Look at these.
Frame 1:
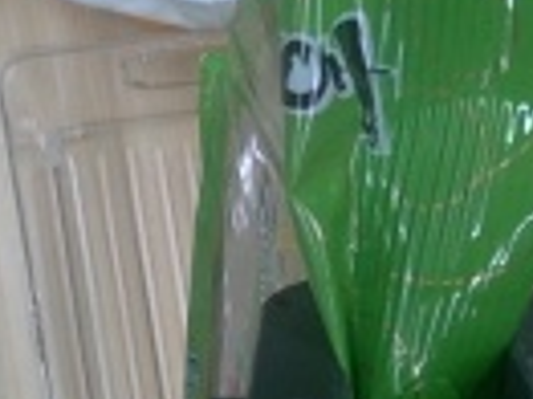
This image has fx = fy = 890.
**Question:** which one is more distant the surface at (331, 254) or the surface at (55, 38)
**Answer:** the surface at (55, 38)

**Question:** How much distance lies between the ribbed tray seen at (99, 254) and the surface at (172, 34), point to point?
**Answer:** 8.5cm

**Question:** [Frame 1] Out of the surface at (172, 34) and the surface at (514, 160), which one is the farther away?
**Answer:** the surface at (172, 34)

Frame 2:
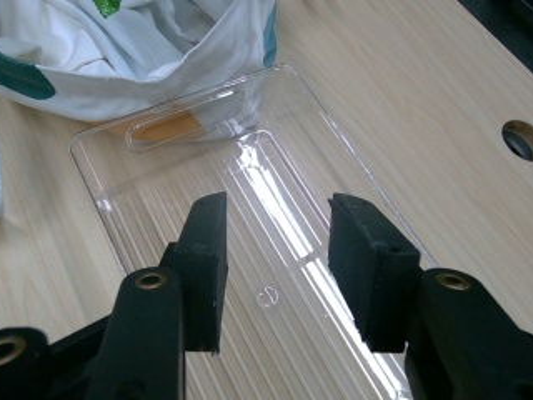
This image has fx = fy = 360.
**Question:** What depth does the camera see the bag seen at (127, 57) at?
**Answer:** 29.7cm

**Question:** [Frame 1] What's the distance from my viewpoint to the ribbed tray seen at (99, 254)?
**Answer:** 31.9cm

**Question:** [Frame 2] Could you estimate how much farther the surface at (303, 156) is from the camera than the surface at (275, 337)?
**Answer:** 6.5cm

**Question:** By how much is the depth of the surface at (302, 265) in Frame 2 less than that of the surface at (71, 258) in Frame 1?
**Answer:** 4.2cm

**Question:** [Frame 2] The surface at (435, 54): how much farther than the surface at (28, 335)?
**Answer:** 34.2cm

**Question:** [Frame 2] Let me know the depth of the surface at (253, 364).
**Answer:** 24.1cm

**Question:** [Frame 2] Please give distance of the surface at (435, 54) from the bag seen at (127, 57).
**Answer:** 31.9cm

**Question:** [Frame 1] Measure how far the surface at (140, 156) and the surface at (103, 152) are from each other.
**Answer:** 1.3cm

